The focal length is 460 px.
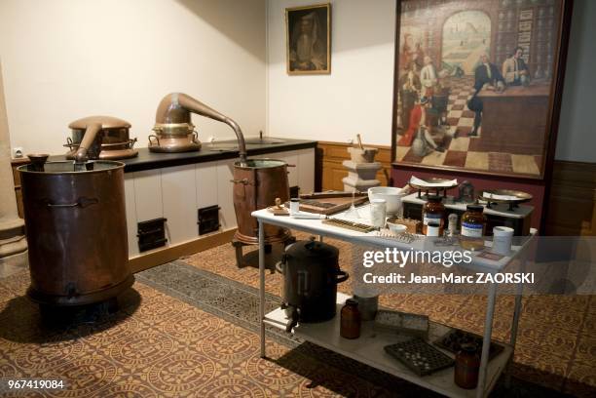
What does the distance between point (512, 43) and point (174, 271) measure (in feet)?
11.1

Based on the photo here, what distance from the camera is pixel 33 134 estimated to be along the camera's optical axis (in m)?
3.84

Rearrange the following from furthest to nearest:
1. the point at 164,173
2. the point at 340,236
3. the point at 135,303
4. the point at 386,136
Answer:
the point at 386,136 → the point at 164,173 → the point at 135,303 → the point at 340,236

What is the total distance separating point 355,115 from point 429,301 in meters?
2.49

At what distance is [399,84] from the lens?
14.8 feet

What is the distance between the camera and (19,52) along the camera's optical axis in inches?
145

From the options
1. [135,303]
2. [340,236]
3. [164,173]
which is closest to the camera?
[340,236]

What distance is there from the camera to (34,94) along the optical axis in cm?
381

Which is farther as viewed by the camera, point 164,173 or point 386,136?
point 386,136

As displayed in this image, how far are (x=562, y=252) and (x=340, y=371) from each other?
258 centimetres

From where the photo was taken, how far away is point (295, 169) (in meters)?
5.13

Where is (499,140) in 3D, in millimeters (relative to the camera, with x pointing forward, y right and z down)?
(4000, 1757, -506)

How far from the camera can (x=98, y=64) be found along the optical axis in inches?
164

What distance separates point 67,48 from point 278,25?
2.55 metres

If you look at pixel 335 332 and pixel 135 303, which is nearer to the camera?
pixel 335 332

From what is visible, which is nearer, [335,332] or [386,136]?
[335,332]

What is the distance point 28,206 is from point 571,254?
13.6 feet

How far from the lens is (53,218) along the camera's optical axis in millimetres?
2705

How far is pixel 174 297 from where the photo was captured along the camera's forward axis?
334 centimetres

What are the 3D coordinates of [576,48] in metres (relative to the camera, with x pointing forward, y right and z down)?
(3.68, 2.23, -1.21)

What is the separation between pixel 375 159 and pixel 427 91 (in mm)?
956

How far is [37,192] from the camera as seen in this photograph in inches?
106

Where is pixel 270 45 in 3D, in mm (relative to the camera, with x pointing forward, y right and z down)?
(5738, -348, -1923)
